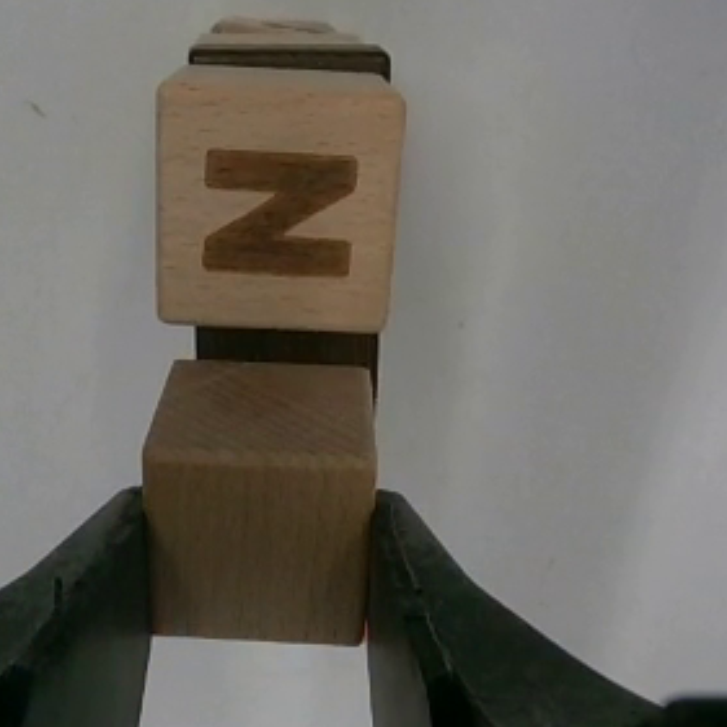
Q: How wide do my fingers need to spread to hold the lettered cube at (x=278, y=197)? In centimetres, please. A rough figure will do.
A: Looks like 3 centimetres.
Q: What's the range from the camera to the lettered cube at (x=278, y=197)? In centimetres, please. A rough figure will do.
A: I'd say 12 centimetres.
